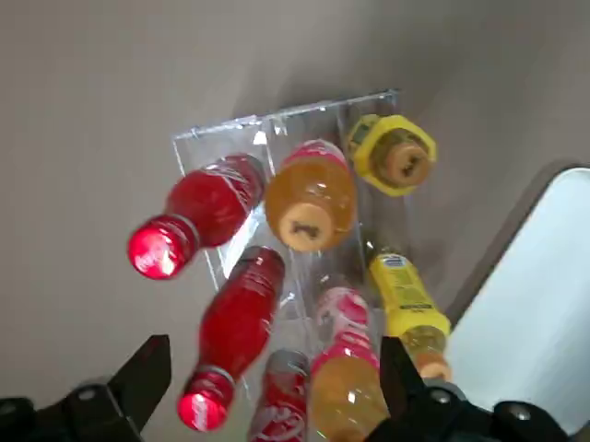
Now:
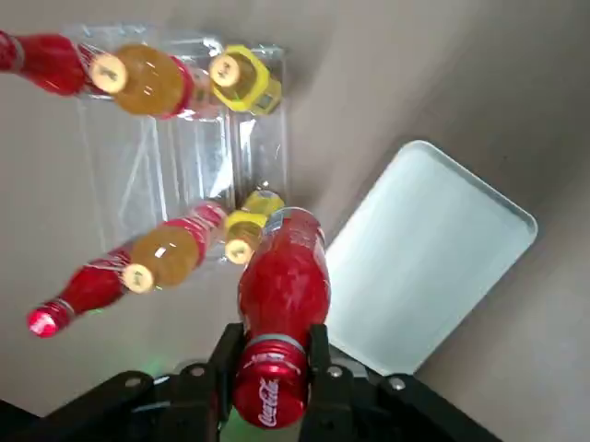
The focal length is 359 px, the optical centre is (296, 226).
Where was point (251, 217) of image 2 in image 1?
[424, 320]
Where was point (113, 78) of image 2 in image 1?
[312, 234]
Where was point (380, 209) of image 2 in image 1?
[526, 254]
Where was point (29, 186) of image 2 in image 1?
[112, 286]
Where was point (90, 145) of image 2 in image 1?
hidden
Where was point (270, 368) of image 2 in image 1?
moved
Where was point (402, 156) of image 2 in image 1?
[551, 189]
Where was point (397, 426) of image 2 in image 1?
on the gripper
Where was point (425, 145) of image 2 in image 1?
[580, 173]
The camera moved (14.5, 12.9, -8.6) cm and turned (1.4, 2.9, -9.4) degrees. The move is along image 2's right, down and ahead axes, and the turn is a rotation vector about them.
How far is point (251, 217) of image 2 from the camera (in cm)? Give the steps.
In image 1: (424, 320)
Lens distortion: small
With the camera's turn undone = (424, 320) rotated by (-1.4, -2.9, 9.4) degrees = (387, 346)
Parallax in x = 387 - 251 = 136 px
Pixels from centre = 387 - 296 = 91 px
Depth = (focal length × move right - pixels from centre × move ahead) / parallax = (359 × 14.5 - 91 × (-8.6)) / 136 = (5205.5 - (-782.6)) / 136 = 5988.1 / 136 = 44.0 cm
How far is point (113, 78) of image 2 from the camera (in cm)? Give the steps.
In image 1: (312, 234)
Lens distortion: small
With the camera's turn undone = (312, 234) rotated by (-1.4, -2.9, 9.4) degrees = (292, 244)
Parallax in x = 292 - 113 = 179 px
Pixels from centre = 292 - 296 = -4 px
Depth = (focal length × move right - pixels from centre × move ahead) / parallax = (359 × 14.5 - (-4) × (-8.6)) / 179 = (5205.5 - 34.4) / 179 = 5171.1 / 179 = 28.9 cm
